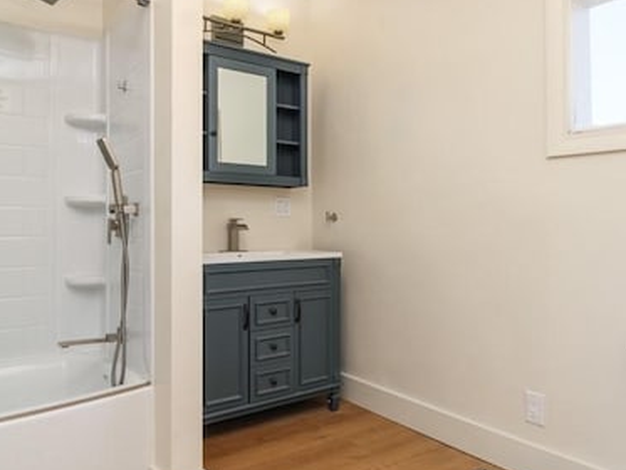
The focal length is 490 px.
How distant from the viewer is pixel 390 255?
107 inches

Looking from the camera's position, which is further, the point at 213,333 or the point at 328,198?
the point at 328,198

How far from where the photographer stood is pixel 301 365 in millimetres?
2694

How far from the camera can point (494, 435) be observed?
7.22 feet

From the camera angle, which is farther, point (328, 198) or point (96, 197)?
point (328, 198)

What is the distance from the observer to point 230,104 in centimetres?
267

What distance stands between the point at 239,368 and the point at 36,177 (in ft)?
4.58

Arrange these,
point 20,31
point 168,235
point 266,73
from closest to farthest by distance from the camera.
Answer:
1. point 168,235
2. point 20,31
3. point 266,73

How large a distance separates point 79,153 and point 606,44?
2430 millimetres

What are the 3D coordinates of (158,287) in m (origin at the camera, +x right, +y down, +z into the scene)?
(-0.58, 0.20, 1.80)

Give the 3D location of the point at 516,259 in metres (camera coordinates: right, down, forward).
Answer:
(0.87, 0.10, 2.14)

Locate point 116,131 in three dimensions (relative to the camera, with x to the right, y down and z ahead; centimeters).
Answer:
(-95, -50, 231)

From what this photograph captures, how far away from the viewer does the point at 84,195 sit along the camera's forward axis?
2438mm

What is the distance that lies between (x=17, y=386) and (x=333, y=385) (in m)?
1.61

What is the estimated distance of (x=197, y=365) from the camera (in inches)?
69.6

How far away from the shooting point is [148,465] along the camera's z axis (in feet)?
5.92

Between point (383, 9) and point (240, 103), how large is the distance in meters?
0.96

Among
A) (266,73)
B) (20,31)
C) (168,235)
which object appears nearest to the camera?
(168,235)

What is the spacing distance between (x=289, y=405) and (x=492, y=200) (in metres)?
1.64

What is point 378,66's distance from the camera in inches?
110

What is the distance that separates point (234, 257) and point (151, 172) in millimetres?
764

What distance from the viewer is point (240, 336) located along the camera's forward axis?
2.45 m

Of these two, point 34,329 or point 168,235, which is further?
point 34,329
